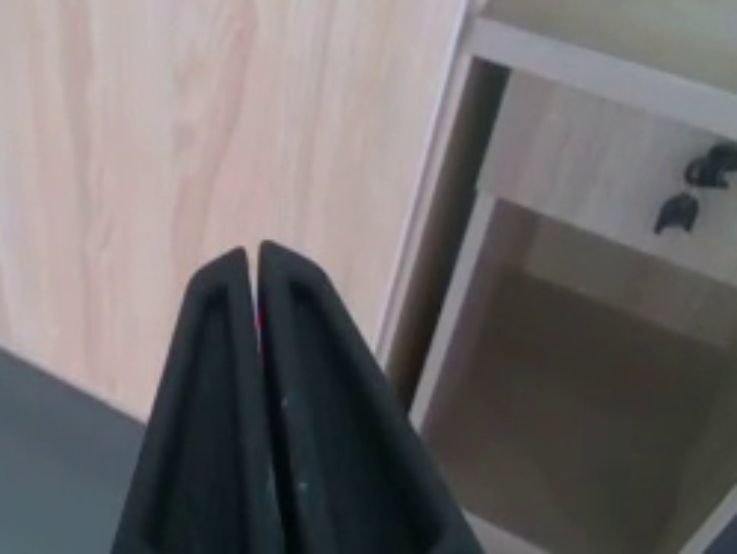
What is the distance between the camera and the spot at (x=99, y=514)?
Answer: 1.108 m
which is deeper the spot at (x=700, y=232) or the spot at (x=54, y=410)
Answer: the spot at (x=54, y=410)
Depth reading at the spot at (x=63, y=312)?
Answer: 1.086 m
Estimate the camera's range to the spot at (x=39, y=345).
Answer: 1.145 m
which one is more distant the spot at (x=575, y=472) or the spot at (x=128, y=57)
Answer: the spot at (x=575, y=472)
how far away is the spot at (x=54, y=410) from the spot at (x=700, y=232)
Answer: 0.800 m
